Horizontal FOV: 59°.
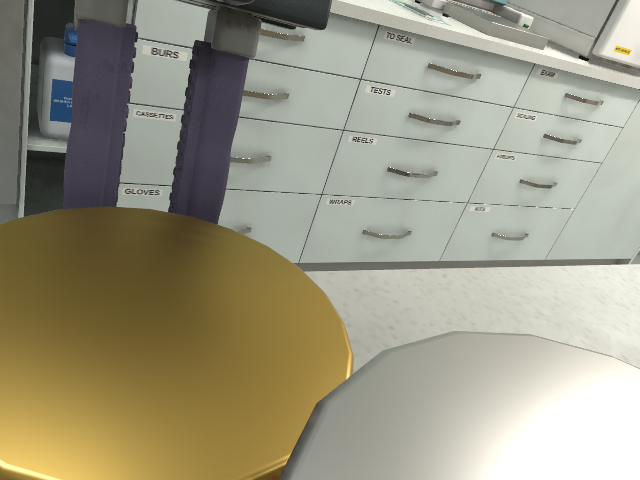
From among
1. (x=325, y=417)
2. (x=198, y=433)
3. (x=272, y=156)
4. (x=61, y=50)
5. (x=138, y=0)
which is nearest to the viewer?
(x=325, y=417)

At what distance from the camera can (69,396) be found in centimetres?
9.5

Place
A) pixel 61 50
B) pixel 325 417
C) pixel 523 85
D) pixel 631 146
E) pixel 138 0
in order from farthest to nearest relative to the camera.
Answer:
1. pixel 631 146
2. pixel 523 85
3. pixel 61 50
4. pixel 138 0
5. pixel 325 417

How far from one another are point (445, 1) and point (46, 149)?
1.317 metres

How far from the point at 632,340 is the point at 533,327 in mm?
75

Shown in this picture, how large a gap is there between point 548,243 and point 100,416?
249.3 centimetres

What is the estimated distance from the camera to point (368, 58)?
4.951 feet

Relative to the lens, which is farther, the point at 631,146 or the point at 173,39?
the point at 631,146

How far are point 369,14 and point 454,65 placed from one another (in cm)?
35.4

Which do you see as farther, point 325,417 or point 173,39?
point 173,39

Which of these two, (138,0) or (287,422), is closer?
(287,422)

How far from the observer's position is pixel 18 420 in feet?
0.291

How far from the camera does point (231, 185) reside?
1.555 metres

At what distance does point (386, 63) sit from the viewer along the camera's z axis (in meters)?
1.541

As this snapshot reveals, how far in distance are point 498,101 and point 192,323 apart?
1835 millimetres

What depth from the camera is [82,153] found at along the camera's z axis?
15.8cm

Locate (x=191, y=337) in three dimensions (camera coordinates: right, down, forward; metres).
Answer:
(-0.026, 0.020, 0.116)

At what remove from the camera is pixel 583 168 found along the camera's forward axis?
7.170ft

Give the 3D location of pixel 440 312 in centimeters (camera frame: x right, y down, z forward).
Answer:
(6.7, 4.1, 31.8)

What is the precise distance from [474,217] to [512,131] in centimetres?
34.0

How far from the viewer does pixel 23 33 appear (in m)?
1.168

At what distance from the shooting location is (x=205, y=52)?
0.524 ft

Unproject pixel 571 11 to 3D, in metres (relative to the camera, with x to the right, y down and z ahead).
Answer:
(0.890, -0.809, 2.012)
